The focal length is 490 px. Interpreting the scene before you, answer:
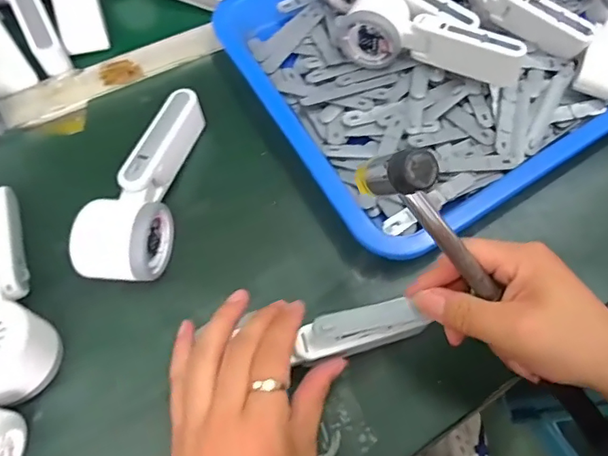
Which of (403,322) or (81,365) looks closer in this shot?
(403,322)

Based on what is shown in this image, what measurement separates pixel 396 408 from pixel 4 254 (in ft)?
1.019

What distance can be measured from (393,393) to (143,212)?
226 mm

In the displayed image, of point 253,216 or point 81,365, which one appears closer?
point 81,365

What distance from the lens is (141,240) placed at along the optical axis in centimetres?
37.2

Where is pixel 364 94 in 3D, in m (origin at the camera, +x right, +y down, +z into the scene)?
(0.057, -0.125, 0.444)

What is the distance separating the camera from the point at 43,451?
38.0 centimetres

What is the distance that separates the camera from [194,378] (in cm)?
30.6

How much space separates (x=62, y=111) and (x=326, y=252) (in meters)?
0.283

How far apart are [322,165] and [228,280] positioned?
119mm

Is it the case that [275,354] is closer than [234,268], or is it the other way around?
[275,354]

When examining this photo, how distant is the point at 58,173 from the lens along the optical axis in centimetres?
46.2

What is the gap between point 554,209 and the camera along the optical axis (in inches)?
16.35

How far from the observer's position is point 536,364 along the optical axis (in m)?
0.274

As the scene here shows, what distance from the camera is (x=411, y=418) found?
363 mm

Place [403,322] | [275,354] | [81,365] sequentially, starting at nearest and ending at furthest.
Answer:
[275,354]
[403,322]
[81,365]

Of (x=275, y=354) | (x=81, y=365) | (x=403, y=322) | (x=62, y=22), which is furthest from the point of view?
(x=62, y=22)

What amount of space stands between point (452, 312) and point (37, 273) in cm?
31.5

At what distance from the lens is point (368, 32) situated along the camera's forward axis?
42.8cm

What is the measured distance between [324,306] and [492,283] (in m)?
0.145

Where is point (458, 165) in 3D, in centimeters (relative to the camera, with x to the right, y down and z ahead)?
(13.6, -5.4, 41.3)

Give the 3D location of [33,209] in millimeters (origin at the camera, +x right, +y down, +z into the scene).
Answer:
(-222, -18, 447)

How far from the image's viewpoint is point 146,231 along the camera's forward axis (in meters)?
0.376
